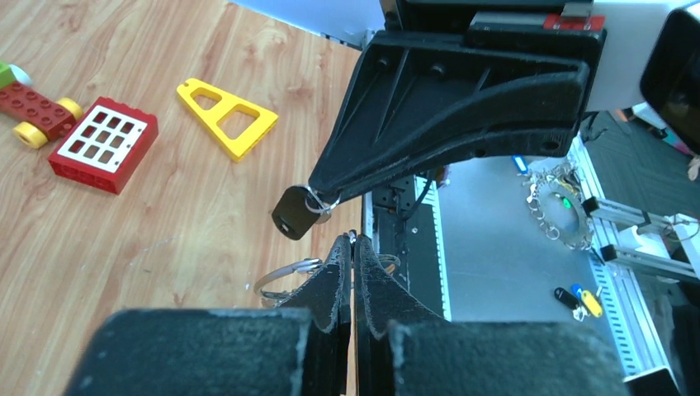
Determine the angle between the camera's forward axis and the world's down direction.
approximately 36 degrees
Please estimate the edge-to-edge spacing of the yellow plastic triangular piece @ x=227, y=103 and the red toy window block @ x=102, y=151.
approximately 5.5 centimetres
